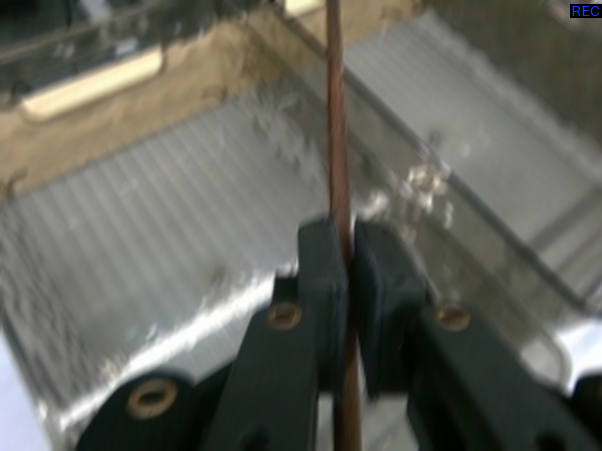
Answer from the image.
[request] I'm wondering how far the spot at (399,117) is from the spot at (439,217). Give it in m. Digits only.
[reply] 0.139
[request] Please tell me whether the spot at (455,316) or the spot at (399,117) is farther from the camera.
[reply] spot at (399,117)
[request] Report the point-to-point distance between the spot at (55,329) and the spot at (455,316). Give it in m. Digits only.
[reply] 0.179
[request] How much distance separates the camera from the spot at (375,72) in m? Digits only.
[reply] 0.312
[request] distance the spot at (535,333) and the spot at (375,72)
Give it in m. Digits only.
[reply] 0.228
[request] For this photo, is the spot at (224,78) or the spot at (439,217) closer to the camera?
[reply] spot at (439,217)
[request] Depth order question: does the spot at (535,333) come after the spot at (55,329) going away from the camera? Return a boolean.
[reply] false
